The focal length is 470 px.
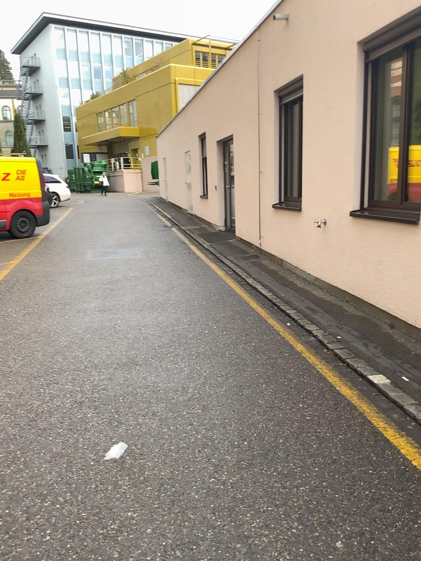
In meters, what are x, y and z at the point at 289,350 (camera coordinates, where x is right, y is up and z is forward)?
(0.70, -0.67, 4.08)

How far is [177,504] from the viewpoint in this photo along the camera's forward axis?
7.27ft

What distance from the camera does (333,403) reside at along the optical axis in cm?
318

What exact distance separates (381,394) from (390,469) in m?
0.83

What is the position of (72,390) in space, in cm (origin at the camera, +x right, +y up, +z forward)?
(-99, -83, 335)

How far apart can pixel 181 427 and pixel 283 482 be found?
745 mm

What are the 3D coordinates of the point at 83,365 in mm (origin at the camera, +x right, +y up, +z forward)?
(-1015, -737, 3746)

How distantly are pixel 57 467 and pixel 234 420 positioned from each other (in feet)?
3.55

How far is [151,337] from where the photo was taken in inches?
170

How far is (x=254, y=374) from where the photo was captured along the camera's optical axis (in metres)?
3.62

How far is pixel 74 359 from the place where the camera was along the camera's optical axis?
386cm

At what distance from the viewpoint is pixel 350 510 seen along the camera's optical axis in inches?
85.9

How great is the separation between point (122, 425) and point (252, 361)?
1.33 metres

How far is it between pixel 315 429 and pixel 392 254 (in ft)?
7.21

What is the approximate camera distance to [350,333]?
4.38m

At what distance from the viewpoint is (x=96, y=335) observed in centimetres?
435

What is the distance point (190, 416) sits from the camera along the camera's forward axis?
9.84 ft

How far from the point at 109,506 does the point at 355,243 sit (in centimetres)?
363
